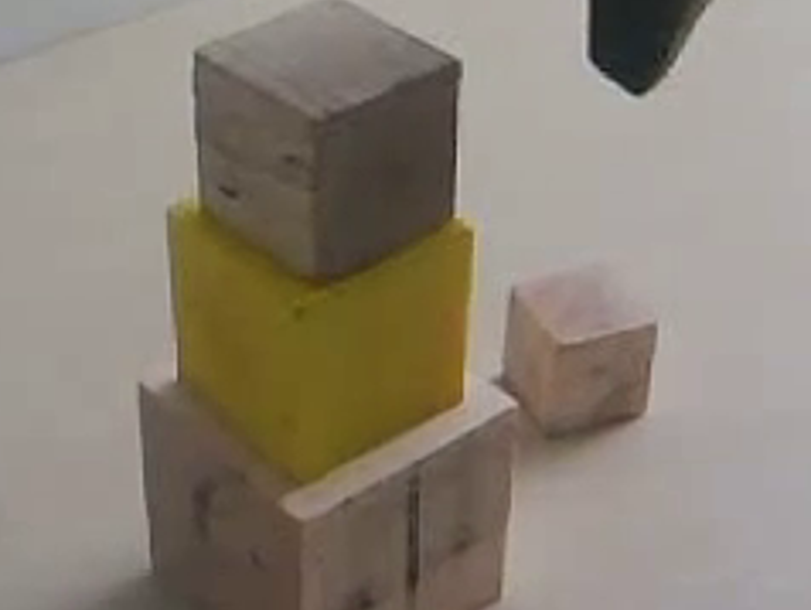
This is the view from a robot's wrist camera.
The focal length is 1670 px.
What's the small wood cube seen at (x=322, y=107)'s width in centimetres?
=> 6.6
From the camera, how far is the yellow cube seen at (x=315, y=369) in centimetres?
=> 43.2
